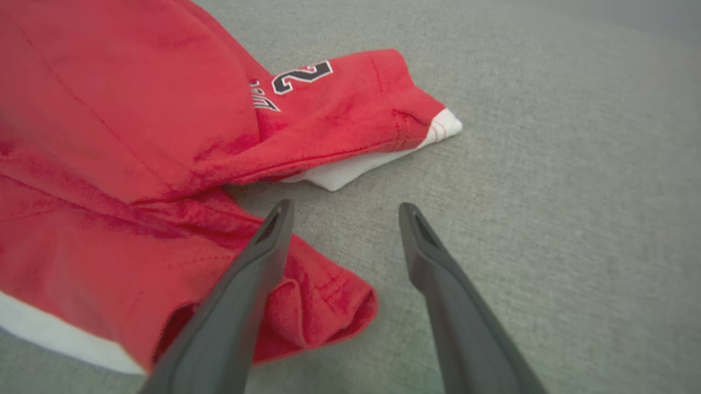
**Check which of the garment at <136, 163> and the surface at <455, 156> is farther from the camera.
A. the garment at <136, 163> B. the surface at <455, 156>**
B

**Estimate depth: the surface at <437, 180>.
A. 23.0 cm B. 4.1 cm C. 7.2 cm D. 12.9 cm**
D

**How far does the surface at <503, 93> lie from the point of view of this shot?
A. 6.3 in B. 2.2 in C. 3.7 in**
A

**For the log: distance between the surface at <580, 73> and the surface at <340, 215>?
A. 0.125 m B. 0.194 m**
B

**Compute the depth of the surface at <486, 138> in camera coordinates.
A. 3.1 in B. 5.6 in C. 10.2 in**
B

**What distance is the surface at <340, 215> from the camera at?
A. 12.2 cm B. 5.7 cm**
A

